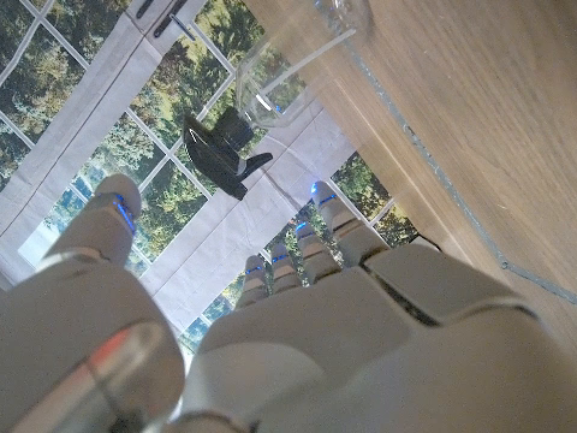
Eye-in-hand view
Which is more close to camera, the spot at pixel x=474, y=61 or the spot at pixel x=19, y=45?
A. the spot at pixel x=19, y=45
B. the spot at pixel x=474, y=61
B

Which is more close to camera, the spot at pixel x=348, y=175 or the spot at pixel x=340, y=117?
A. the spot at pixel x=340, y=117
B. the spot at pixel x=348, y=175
A

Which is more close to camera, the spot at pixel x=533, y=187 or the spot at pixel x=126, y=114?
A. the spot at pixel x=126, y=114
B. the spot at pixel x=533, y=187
B

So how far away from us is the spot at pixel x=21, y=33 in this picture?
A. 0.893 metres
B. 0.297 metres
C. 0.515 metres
C

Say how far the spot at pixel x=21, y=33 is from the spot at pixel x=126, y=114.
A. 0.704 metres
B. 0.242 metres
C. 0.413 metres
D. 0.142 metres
B

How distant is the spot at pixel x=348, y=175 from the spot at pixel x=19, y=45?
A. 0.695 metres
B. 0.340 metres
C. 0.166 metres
A

